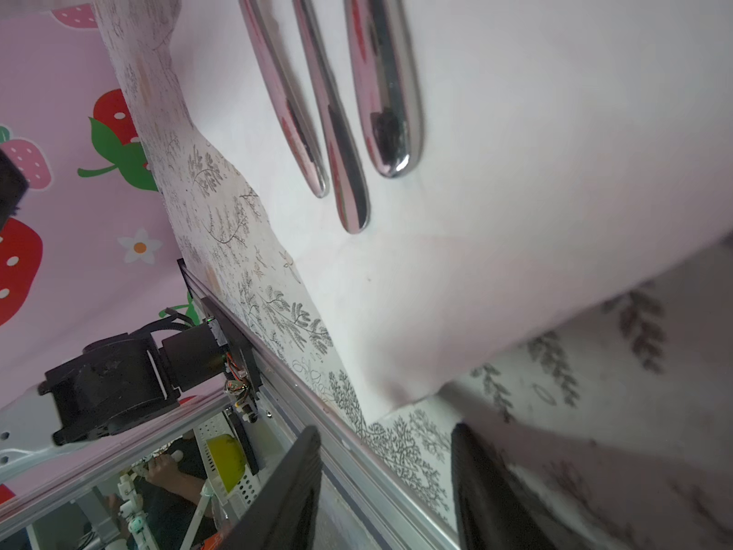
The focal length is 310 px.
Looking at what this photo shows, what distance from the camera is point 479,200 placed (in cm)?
5.9

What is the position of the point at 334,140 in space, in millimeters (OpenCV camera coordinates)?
(-9, -37, 91)

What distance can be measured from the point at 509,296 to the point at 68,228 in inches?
27.61

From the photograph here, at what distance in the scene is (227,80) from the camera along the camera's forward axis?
5.63 inches

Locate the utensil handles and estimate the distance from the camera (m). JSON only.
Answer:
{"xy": [347, 145], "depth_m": 0.087}

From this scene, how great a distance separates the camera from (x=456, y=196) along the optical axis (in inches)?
2.51

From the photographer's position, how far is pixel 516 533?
0.056m

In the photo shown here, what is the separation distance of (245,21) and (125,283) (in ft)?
2.069

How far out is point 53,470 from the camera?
1.911 feet

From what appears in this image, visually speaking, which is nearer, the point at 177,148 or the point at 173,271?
the point at 177,148

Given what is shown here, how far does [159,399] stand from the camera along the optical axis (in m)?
0.336

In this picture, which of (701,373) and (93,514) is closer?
(701,373)

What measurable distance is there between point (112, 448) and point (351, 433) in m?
0.681

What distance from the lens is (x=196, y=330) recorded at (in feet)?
1.255

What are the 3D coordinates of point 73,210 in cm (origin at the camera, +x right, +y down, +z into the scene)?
(-47.5, -9.9, 53.2)

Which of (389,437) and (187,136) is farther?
(187,136)

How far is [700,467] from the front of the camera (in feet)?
0.153

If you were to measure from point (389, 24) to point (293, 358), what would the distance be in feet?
0.634
